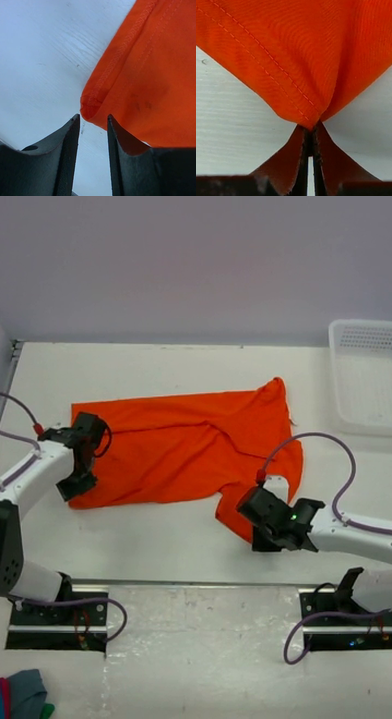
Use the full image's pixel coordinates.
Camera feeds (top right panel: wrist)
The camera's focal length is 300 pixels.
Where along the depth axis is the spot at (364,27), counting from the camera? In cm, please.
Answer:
12.3 cm
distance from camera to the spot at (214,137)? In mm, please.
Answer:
173 mm
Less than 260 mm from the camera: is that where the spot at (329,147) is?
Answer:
yep
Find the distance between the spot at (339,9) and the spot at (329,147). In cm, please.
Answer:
5.7 cm
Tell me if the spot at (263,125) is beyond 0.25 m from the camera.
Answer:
nope
